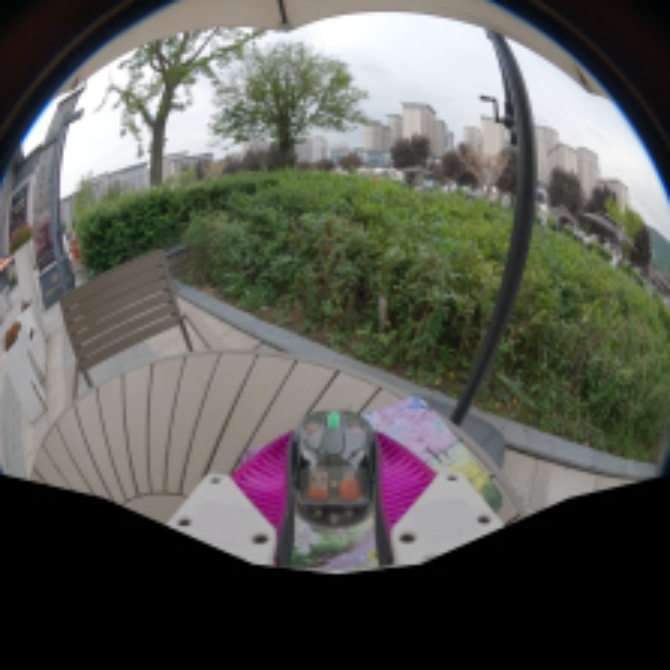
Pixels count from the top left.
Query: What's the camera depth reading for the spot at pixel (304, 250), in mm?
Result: 1941 mm
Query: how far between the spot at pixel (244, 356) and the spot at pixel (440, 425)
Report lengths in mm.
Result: 343 mm
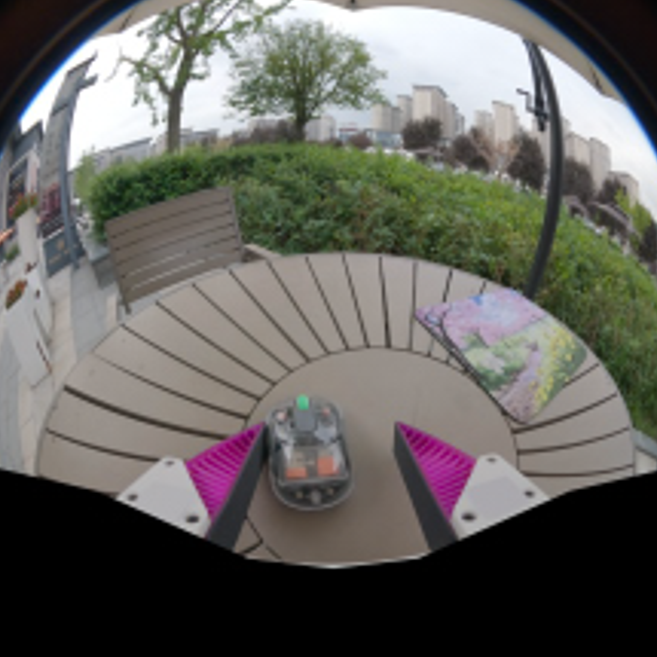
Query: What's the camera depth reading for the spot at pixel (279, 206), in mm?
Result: 2187 mm
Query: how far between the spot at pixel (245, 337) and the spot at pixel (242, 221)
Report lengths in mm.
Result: 2339 mm
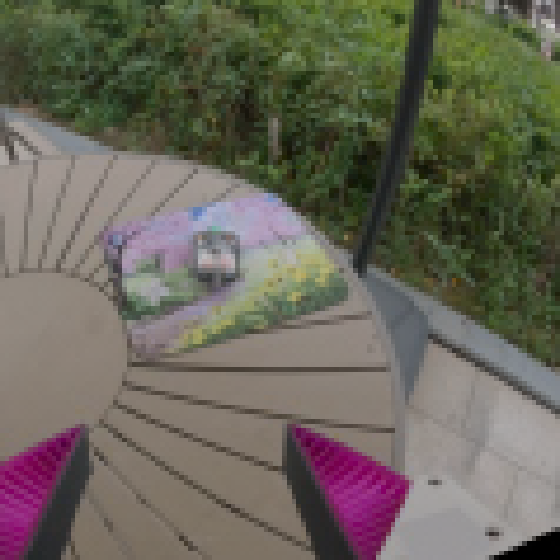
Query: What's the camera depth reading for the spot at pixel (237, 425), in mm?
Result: 378 mm
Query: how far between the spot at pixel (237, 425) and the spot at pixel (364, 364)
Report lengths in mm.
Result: 158 mm
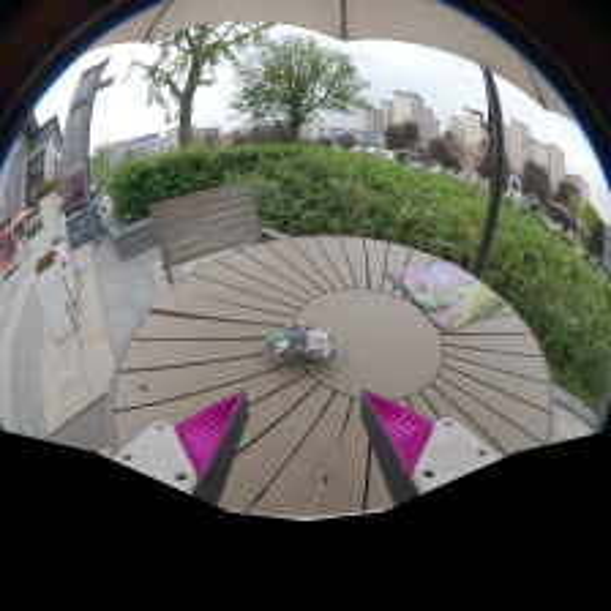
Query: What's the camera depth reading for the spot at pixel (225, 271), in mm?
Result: 520 mm
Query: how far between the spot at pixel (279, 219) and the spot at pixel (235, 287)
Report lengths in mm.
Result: 2208 mm
